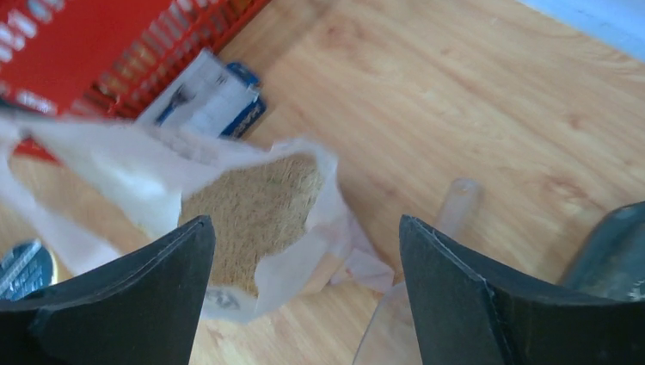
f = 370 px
Question: Looking at this photo, what's the depth of the spot at [414, 318]? Reply in plain English.
Answer: The spot at [414, 318] is at a depth of 13.0 cm.

Question: Looking at this photo, what's the depth of the spot at [113, 290]? Reply in plain English.
Answer: The spot at [113, 290] is at a depth of 7.5 cm.

Question: Looking at this photo, what's the depth of the spot at [643, 250]? Reply in plain English.
Answer: The spot at [643, 250] is at a depth of 25.7 cm.

Question: Looking at this photo, what's the depth of the spot at [454, 83]? Reply in plain English.
Answer: The spot at [454, 83] is at a depth of 41.1 cm.

Question: Looking at this photo, what's the depth of the spot at [245, 32]? Reply in plain English.
Answer: The spot at [245, 32] is at a depth of 50.3 cm.

